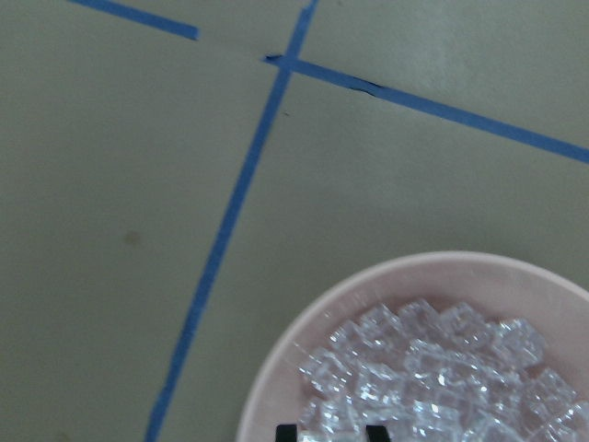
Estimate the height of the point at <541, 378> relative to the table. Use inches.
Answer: 1.6
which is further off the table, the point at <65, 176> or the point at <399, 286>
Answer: point at <399, 286>
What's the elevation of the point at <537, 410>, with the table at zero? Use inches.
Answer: 1.6
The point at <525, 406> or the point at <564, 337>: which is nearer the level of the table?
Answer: point at <525, 406>
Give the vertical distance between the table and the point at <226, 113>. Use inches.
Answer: 0.0
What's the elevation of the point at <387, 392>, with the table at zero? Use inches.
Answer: 1.6
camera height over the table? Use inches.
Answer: 11.5
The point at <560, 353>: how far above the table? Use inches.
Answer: 2.0
